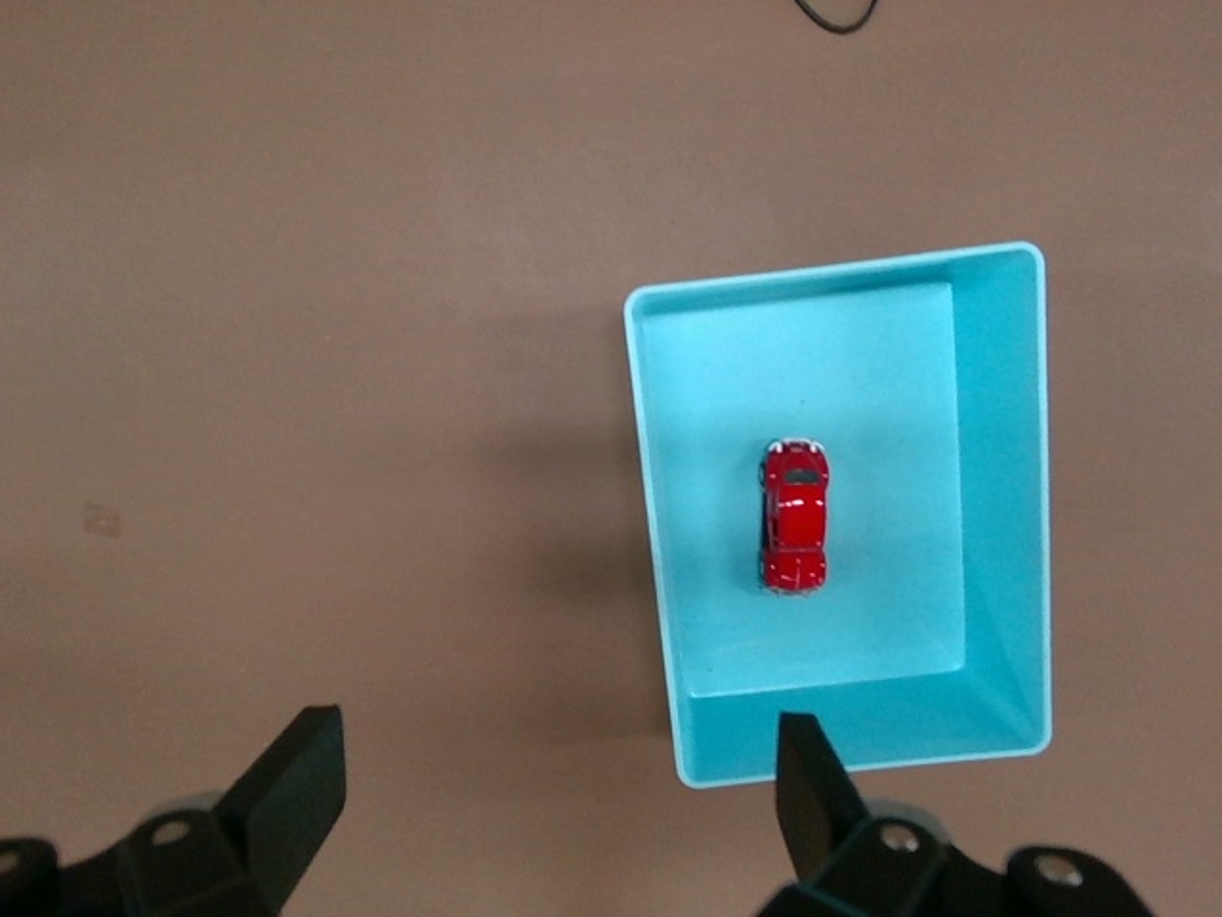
### From this photo, how wide is the red beetle toy in cm? Tell me briefly.
The true width of the red beetle toy is 4.3 centimetres.

### If you measured the red beetle toy with a tape, what would you get along its longest side in cm? Tell me briefly.
The overall length of the red beetle toy works out to 10.9 centimetres.

### At what distance from the camera does the blue box appear in cm? Tell me briefly.
The distance between the lens and the blue box is 48.1 centimetres.

